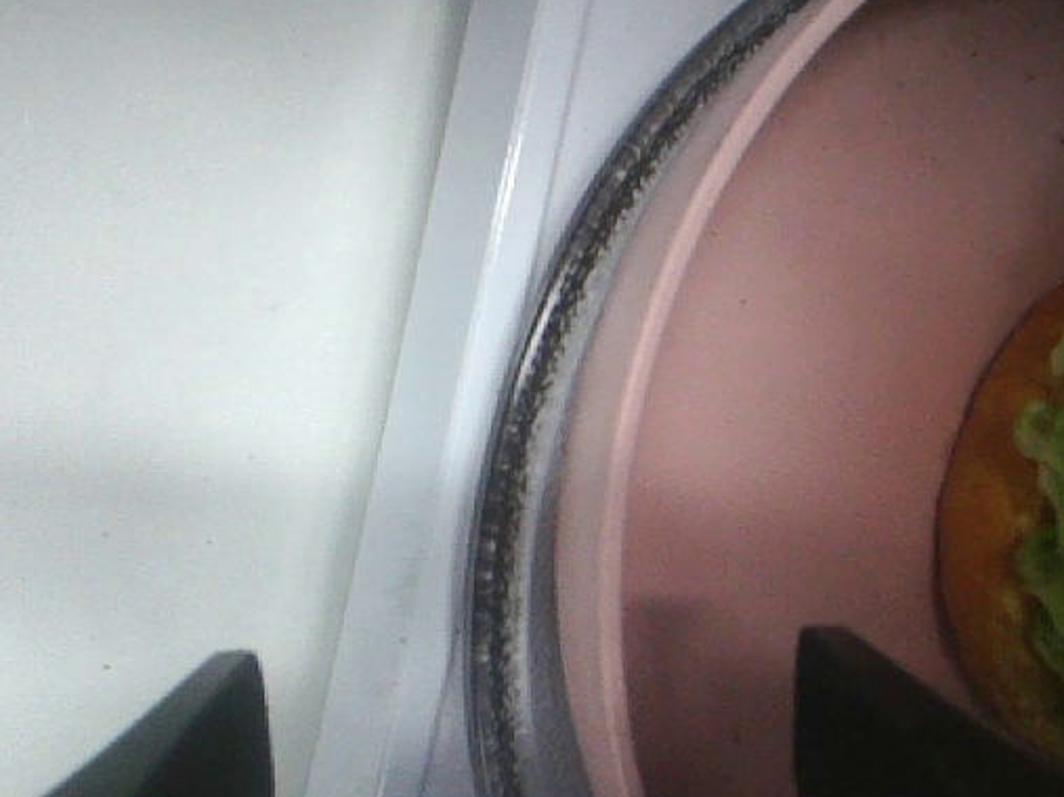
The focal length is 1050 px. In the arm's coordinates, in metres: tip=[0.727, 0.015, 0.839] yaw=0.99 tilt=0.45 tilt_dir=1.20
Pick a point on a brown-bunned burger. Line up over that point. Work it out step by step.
Brown-bunned burger: pixel (1062, 519)
Where the gripper would land: (308, 484)
Offset right in the image ≈ 0.095 m
Offset up in the image ≈ 0.007 m (measured in the arm's xy plane; from this camera angle, the point appears below the landing spot)
Image right, in the arm's axes = (cos(yaw), sin(yaw)) = (cos(0.99), sin(0.99)) = (0.549, 0.836)
Image up, in the arm's axes = (-sin(yaw), cos(yaw)) = (-0.836, 0.549)
Move = offset right × image right + offset up × image up = 0.095 × (0.549, 0.836) + 0.007 × (-0.836, 0.549) = (0.046, 0.083) m
Target = tip + move = (0.727, 0.015) + (0.046, 0.083) = (0.773, 0.098) m
Distance to move = √(0.046² + 0.083²) = 0.095 m
Already lined up (within 0.02 m)? 0.095 ≥ 0.02, so no
